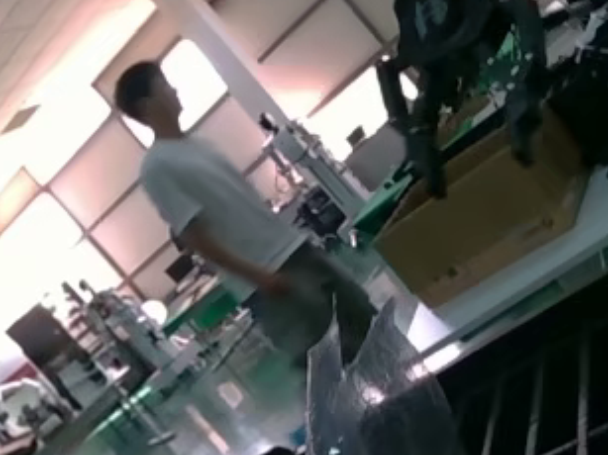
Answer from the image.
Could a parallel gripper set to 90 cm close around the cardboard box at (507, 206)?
Yes.
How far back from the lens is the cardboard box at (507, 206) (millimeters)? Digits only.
1221
